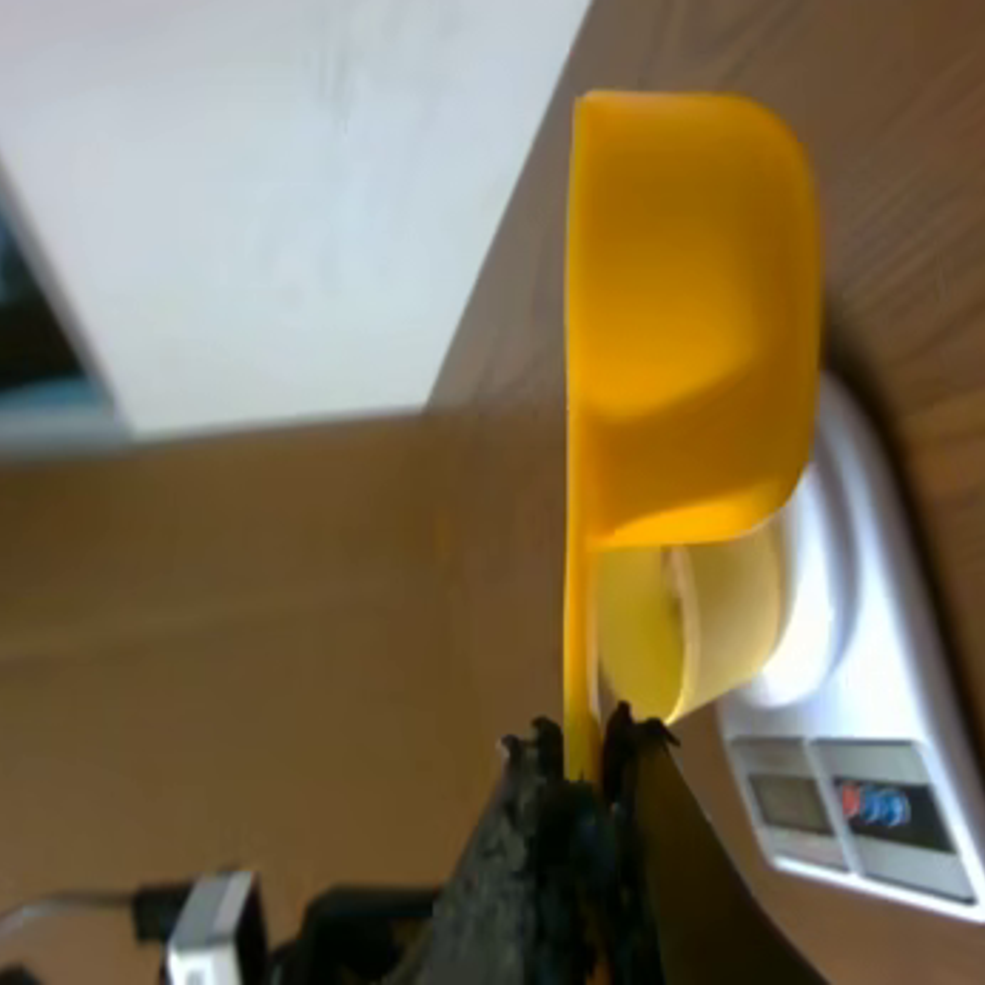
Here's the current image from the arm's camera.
Could you work out how far sideways the hand has to go to line up with the white scale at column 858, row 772? In mm, please.
Answer: Right 110 millimetres
Could you work out how far sideways the hand has to go to line up with the yellow scoop? In mm, please.
Answer: Right 15 millimetres
Along the approach direction, how far is the yellow scoop past the fingertips? In mm, please.
Answer: 32 millimetres
